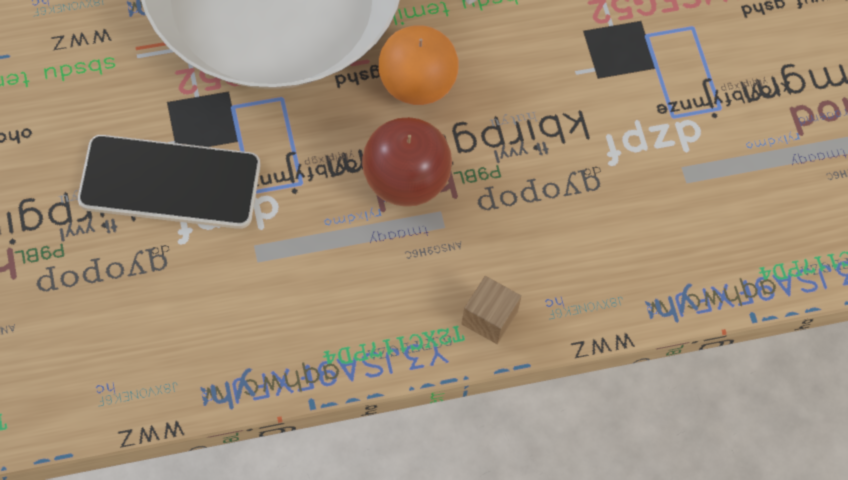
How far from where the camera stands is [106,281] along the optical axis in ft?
5.35

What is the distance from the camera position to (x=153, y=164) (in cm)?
167.2

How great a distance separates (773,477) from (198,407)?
113.6 centimetres

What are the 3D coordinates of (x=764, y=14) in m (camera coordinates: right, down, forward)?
(0.319, -0.212, 1.782)

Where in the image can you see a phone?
[169, 181]

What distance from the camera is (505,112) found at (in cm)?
172.2

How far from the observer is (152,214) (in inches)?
65.03

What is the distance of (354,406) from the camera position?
1.59 metres

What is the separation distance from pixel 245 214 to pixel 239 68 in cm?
15.0

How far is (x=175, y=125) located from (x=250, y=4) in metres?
0.14

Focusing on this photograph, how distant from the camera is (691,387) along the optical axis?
2.55 meters

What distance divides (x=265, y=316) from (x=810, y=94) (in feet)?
1.78

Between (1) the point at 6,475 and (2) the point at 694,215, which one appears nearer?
(1) the point at 6,475

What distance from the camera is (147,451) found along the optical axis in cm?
157.5

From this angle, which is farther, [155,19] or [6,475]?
[155,19]

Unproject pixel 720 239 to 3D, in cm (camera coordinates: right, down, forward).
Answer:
(26.2, 0.0, 167.7)

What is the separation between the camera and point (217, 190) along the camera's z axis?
1.66 meters
